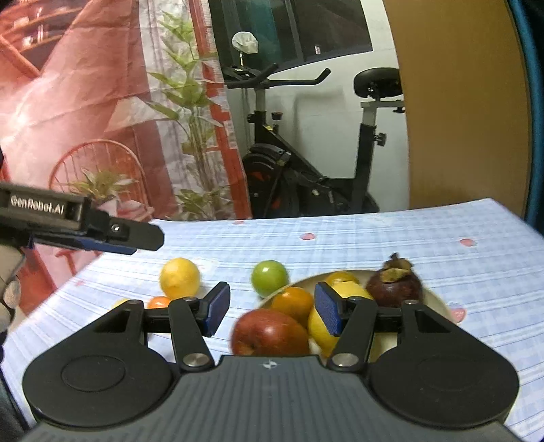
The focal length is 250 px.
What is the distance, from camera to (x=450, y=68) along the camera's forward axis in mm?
349

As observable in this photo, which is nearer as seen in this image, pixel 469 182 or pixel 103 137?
pixel 469 182

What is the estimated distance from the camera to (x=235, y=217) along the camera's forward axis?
1284 millimetres

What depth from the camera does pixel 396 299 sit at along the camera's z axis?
0.623ft

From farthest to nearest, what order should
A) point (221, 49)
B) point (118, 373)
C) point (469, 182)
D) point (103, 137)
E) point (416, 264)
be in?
point (221, 49) → point (103, 137) → point (469, 182) → point (416, 264) → point (118, 373)

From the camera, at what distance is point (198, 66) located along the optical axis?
0.977 metres

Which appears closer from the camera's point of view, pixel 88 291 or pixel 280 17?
pixel 88 291

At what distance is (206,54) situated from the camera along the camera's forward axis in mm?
989

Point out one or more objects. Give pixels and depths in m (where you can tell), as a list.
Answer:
- mangosteen (396, 284): 0.194 m
- yellow lemon (318, 321)
- red apple (269, 335): 0.164 m
- cream plate (434, 301): 0.197 m

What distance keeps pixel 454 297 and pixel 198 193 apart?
1.068 meters

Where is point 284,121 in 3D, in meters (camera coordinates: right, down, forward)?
(0.092, -0.627, 1.437)

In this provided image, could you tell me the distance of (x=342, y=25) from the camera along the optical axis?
1011mm

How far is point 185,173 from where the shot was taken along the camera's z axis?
3.476 feet

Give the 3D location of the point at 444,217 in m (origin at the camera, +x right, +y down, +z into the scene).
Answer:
(0.319, -0.015, 0.383)

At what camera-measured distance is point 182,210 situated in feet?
3.546

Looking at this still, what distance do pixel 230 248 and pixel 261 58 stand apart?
5.150ft

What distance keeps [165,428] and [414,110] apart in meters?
0.620

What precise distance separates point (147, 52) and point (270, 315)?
3.691 feet
